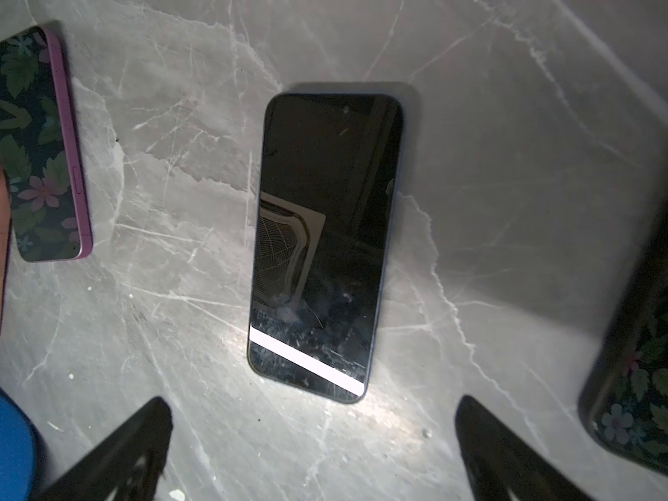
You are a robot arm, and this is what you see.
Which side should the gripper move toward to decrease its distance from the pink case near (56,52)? left
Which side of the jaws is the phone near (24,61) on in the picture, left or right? left
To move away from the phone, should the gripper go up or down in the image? down
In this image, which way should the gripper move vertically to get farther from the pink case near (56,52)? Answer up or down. down
